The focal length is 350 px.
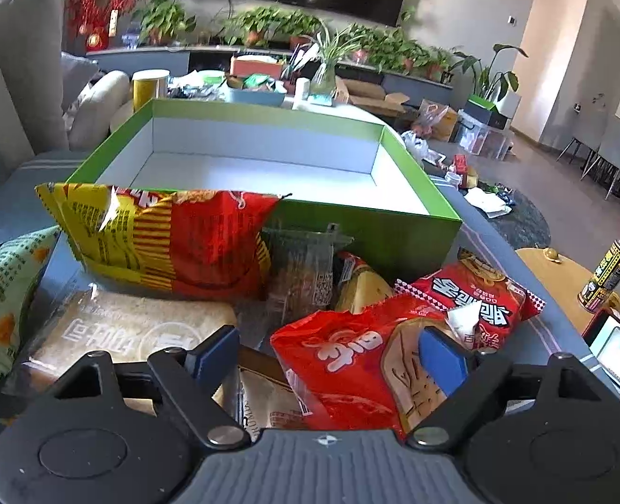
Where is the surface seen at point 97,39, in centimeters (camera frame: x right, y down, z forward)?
(-121.1, -118.0, 142.5)

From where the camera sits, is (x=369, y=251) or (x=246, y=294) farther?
(x=369, y=251)

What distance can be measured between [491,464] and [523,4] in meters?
3.50

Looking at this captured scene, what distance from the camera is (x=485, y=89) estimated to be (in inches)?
90.92

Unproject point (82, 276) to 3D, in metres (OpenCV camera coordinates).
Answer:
(-0.152, 0.016, 0.197)

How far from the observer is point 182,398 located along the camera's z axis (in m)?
0.07

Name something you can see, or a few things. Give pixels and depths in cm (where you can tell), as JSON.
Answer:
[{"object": "yellow-and-red chip bag", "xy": [168, 242], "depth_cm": 15.0}, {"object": "empty green box", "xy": [374, 237], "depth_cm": 21.0}, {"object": "red Korean-lettered bag", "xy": [478, 294]}, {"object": "bread pack", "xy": [126, 331], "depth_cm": 14.7}, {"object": "red round-cracker bag", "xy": [351, 359], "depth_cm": 10.9}]

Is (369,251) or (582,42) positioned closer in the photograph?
(369,251)

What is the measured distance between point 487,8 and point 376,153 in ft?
9.34

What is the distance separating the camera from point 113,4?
1.33 m

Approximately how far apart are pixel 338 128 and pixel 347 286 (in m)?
0.22

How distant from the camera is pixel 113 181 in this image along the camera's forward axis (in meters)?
0.24

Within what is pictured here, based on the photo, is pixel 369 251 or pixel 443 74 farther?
pixel 443 74

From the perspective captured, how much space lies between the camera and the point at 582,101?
9.458ft

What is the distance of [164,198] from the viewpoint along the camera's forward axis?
0.15 m

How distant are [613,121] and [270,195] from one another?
385.6 centimetres

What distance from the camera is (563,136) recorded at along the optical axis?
315.2 cm

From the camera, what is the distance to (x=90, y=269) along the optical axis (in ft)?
0.55
